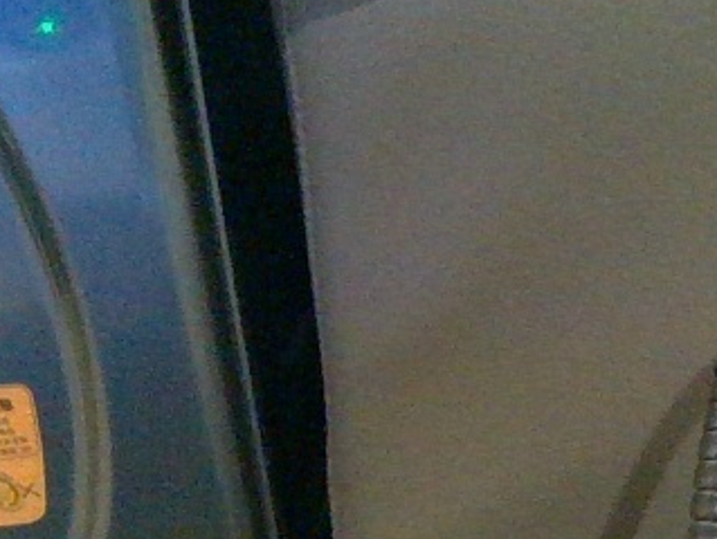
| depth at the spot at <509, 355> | 306 millimeters |
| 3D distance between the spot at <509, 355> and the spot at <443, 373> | 24 millimeters |
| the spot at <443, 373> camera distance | 313 millimeters |
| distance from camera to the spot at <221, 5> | 282 millimeters |
